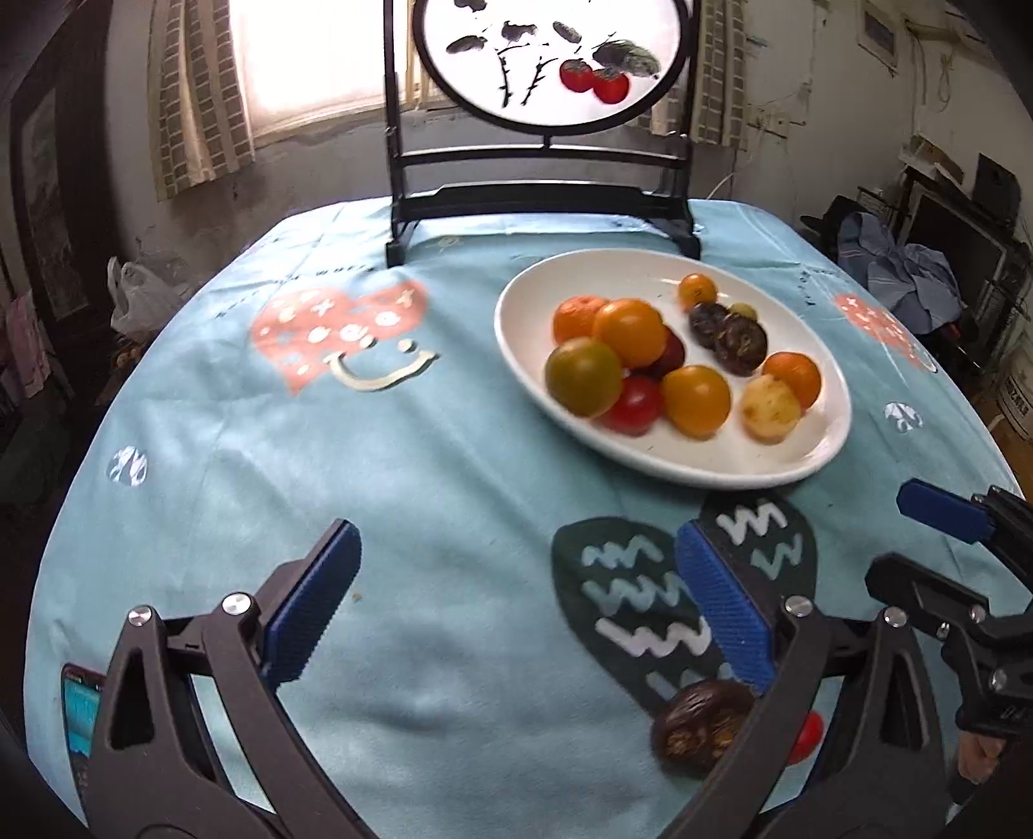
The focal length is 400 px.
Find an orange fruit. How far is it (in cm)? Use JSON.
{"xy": [629, 327], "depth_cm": 19.2}
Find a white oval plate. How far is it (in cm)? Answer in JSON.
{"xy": [726, 461], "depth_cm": 19.9}
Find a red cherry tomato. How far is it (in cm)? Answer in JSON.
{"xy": [640, 406], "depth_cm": 20.0}
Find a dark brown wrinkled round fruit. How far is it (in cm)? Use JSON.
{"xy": [697, 727], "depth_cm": 9.5}
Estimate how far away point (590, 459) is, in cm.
20.4
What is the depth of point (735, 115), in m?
0.679
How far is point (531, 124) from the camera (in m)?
0.363
